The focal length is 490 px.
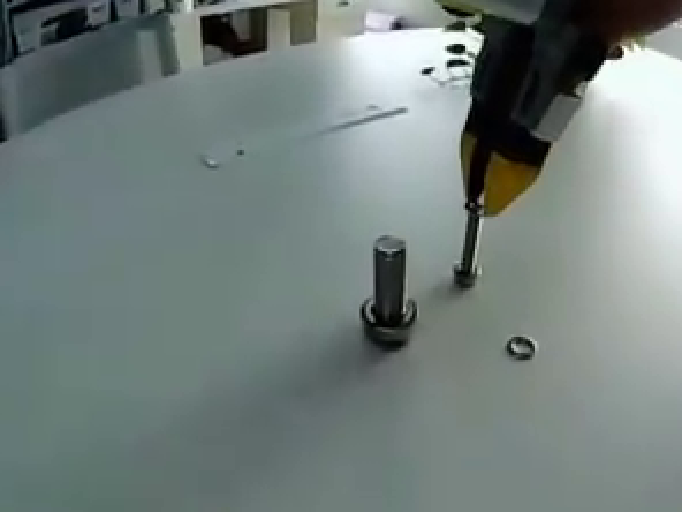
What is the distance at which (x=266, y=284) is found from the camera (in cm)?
35.3

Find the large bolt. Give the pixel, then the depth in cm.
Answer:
(390, 284), 27.5 cm

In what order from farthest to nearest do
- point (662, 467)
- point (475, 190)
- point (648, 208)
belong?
point (648, 208) > point (475, 190) > point (662, 467)

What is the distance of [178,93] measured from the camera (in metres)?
0.865

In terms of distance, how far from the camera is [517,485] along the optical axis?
0.676 feet

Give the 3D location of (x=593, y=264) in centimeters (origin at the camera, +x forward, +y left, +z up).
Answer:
(35.8, -20.2, -0.2)

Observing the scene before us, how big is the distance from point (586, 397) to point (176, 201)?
40.9 cm

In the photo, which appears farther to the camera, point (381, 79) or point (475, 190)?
point (381, 79)

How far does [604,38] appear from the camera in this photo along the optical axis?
21.7 cm

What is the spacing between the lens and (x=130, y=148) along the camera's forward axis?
63.5 centimetres

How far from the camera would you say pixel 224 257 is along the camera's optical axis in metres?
0.386

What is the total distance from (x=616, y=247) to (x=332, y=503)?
0.324 m

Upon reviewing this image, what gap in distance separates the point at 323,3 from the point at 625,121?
270.4 centimetres

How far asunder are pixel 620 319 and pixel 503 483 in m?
0.165

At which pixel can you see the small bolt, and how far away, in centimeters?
[466, 247], 32.8 centimeters

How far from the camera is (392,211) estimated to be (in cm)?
43.4

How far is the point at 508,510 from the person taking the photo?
0.640ft

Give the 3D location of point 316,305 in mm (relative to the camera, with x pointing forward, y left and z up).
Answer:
(330, 16, -33)
